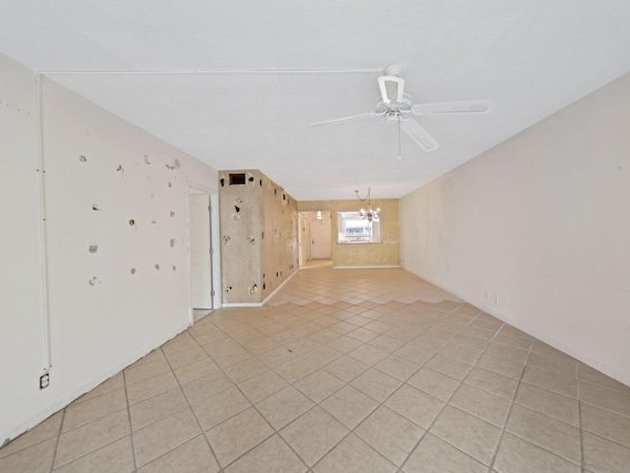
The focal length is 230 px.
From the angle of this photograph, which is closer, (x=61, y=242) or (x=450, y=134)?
(x=61, y=242)

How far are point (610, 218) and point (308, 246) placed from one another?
9.57 meters

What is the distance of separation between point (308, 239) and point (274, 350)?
8.42 m

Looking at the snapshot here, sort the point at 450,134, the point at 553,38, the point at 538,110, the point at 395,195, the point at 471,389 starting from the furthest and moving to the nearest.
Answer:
the point at 395,195 → the point at 450,134 → the point at 538,110 → the point at 471,389 → the point at 553,38

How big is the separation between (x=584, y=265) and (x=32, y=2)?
418cm

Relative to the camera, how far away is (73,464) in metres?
1.42

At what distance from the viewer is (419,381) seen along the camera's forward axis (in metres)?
1.92

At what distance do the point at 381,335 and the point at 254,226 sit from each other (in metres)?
2.70

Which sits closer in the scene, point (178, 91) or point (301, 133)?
point (178, 91)

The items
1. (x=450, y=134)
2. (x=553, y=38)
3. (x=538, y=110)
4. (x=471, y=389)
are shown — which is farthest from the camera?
(x=450, y=134)

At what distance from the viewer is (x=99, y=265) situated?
84.9 inches

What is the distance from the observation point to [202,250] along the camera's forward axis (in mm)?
4094

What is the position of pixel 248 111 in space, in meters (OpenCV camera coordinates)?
(-0.58, -1.13, 2.15)

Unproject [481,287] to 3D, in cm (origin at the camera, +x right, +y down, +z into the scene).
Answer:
(263, 80, 348)

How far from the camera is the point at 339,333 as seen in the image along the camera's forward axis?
2.92 m

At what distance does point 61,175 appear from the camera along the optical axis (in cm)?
190

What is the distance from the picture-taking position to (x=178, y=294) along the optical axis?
10.4ft

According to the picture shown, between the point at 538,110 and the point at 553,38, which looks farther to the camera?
the point at 538,110

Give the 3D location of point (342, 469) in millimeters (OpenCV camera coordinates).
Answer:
(158, 1246, 1244)

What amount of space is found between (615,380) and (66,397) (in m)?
4.34

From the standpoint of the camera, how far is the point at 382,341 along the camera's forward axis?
2655 mm

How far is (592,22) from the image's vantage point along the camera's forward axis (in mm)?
1204

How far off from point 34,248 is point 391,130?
10.3 feet
